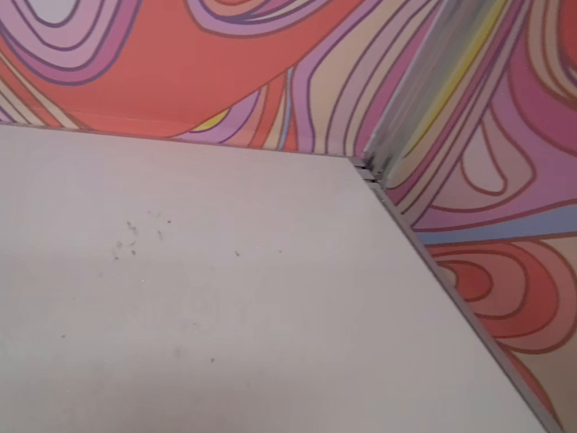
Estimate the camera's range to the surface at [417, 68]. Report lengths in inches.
about 22.6 in

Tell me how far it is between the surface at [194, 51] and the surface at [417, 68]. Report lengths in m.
about 0.287 m

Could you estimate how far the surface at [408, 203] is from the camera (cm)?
about 60.7 cm

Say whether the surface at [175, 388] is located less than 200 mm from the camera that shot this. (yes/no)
no

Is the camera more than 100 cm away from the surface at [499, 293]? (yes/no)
no

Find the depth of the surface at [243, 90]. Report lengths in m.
about 0.514 m

